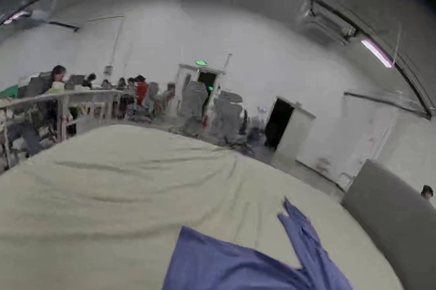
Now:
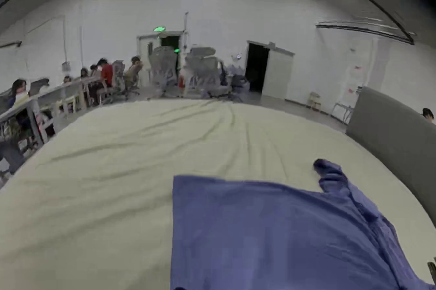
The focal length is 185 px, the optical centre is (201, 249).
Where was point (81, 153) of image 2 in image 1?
[88, 165]
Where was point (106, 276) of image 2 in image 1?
[71, 281]
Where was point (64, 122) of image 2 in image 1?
[86, 126]
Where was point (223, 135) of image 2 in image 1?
[216, 186]
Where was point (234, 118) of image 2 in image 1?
[232, 172]
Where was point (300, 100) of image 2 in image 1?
[309, 164]
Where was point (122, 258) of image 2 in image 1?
[88, 271]
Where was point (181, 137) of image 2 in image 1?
[177, 178]
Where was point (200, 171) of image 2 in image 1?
[180, 215]
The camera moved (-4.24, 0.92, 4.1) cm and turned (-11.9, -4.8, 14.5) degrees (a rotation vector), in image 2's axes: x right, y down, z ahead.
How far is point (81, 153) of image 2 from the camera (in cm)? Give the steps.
Match in image 1: (88, 165)
Lens distortion: too large to triangulate
Depth by eye ≈ 43.8 cm
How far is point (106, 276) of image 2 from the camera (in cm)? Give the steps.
Match in image 1: (71, 281)
Lens distortion: too large to triangulate
Depth by eye ≈ 23.1 cm
